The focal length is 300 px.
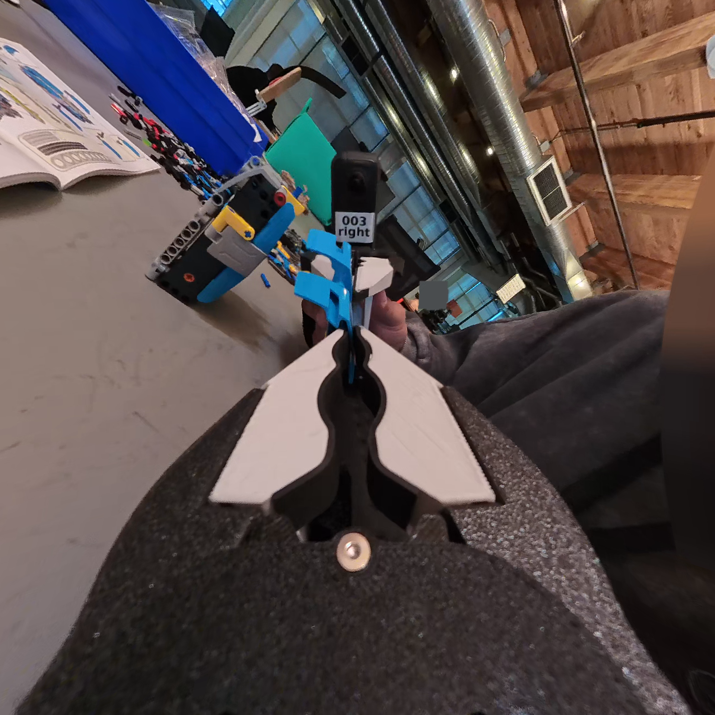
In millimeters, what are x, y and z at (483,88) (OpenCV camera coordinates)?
(1292, -2754, 3066)

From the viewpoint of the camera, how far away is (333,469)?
74mm

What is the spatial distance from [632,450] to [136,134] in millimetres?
602

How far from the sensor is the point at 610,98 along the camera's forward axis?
9.375 feet

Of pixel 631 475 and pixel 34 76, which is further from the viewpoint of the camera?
pixel 34 76

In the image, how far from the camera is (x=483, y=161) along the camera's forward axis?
15.459ft

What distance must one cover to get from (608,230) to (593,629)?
5275mm

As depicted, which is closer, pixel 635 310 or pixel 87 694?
pixel 87 694

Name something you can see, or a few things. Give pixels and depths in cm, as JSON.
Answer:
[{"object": "open instruction booklet", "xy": [58, 127], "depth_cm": 21.8}, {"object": "green bin", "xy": [305, 155], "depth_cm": 134.4}, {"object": "grey table", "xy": [97, 348], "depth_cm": 15.1}, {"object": "blue bin", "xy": [162, 69], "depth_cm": 43.9}, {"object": "part-built brick model", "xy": [228, 247], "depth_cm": 20.5}]

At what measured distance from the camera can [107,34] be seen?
1.361ft

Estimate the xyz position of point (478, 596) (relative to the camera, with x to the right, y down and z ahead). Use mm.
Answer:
(19, 37, 46)

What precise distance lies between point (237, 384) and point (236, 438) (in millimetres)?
152

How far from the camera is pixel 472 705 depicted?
0.037m

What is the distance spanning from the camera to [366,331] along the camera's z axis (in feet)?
0.414

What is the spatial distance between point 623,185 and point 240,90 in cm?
404.2

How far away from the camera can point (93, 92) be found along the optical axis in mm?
343

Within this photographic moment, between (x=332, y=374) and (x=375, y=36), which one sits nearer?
(x=332, y=374)

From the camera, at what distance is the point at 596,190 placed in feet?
11.477
